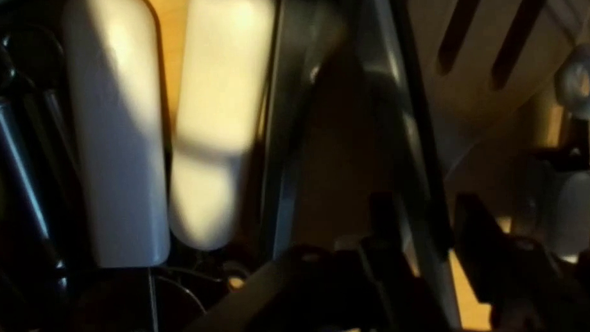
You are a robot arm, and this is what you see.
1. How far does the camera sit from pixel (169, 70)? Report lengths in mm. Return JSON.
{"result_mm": 181}
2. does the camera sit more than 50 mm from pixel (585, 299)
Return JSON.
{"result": true}
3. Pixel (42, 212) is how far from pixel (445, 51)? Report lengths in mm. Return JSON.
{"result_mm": 163}
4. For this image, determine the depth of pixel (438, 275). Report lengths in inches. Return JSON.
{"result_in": 6.2}
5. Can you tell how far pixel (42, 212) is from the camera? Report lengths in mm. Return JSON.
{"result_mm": 193}
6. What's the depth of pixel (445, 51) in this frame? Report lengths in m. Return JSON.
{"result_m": 0.150}
